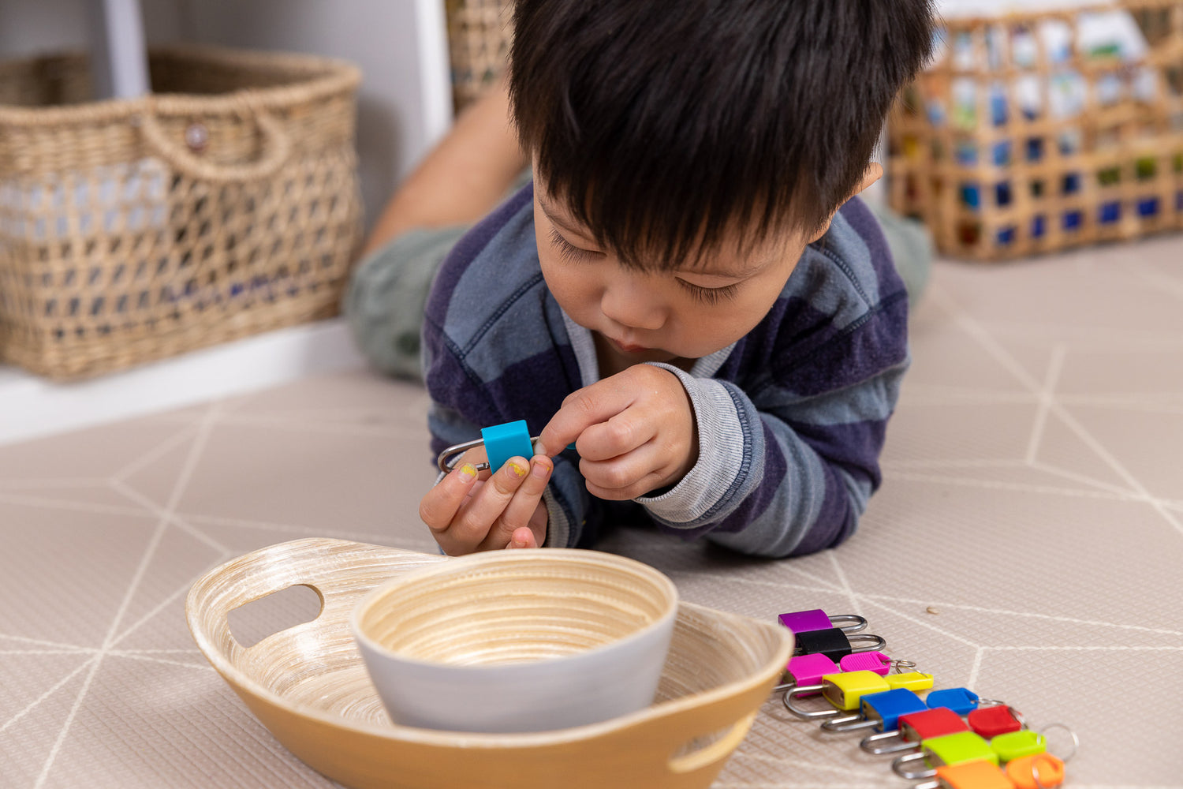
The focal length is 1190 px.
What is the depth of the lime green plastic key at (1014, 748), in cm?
51.9
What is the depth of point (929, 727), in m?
0.535
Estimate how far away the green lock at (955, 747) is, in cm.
51.6
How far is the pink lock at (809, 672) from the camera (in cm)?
58.9
